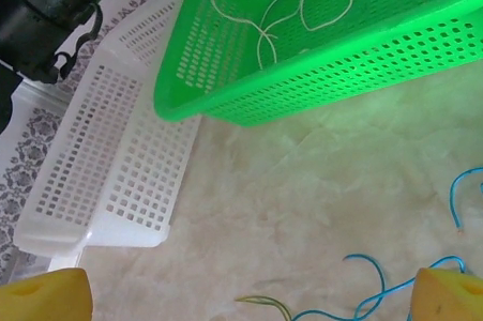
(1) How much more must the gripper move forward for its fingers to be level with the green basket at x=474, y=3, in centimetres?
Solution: 14.3
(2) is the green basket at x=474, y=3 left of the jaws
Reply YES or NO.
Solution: NO
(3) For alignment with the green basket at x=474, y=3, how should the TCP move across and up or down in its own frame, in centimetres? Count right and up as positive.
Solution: [11.1, 3.9]
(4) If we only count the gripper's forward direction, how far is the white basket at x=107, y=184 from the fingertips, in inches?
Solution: 10.9
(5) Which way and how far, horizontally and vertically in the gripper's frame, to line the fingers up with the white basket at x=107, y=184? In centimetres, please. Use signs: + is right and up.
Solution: [-13.7, -15.2]
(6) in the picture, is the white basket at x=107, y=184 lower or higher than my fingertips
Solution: higher
